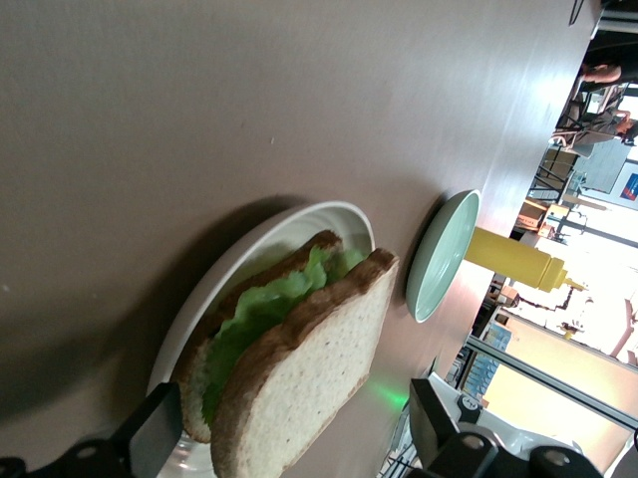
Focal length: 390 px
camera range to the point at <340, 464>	0.60 m
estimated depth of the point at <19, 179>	0.12 m
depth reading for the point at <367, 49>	0.24 m
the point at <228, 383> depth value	0.17 m
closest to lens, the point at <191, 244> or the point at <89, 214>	the point at <89, 214>
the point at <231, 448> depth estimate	0.16 m
